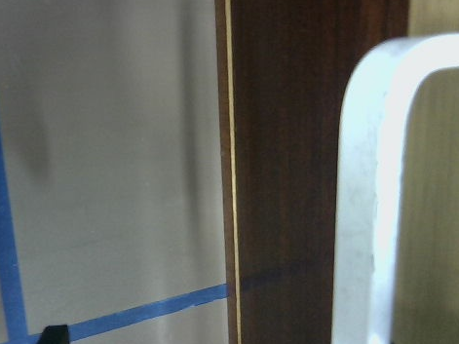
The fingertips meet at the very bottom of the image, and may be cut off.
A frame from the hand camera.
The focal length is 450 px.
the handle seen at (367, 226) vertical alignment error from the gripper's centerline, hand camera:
up 4.4 cm
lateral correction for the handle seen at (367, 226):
right
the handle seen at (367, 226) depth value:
13.2 cm
